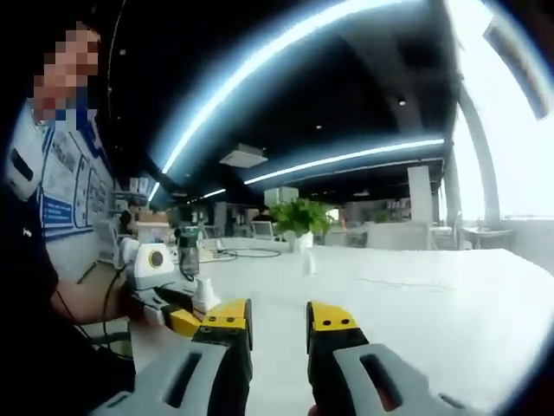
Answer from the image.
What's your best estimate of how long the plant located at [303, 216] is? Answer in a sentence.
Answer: It comes to about 270 mm.
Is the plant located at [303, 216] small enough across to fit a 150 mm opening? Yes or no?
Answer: No
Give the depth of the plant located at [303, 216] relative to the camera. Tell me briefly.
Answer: Somewhere near 970 mm.
